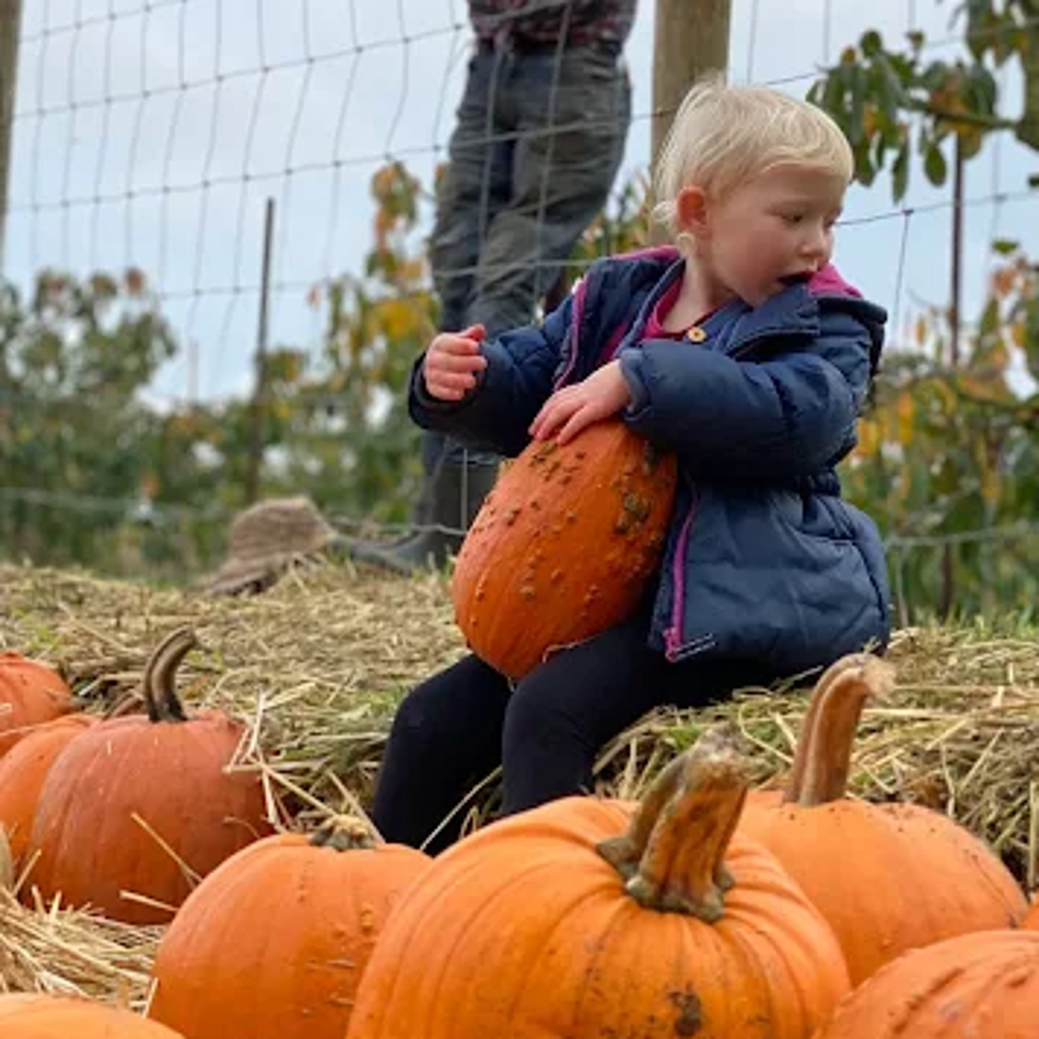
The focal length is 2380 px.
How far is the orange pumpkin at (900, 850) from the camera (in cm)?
207.2
